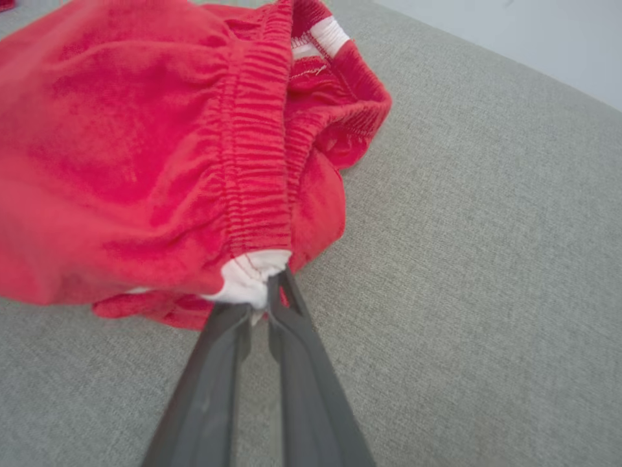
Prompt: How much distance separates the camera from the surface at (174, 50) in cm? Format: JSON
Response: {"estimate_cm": 9.3}

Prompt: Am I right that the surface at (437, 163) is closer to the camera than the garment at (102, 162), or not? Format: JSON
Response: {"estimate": false}

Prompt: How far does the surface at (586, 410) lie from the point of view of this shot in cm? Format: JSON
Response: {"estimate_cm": 14.1}

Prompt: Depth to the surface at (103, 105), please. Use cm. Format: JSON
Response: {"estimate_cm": 9.2}

